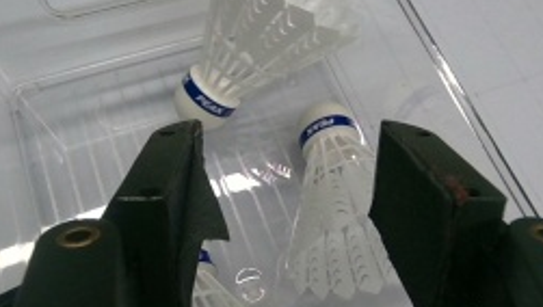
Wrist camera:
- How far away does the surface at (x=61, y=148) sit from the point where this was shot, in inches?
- I'd say 8.4in.
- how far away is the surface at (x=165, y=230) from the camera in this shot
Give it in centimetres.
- It's about 8.0cm away.
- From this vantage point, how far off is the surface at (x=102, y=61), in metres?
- It's roughly 0.234m from the lens.
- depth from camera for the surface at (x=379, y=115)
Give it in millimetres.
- Estimated at 234mm.
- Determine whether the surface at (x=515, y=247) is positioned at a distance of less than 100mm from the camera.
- yes
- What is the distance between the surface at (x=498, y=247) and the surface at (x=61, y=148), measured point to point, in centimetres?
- Around 19.0cm.
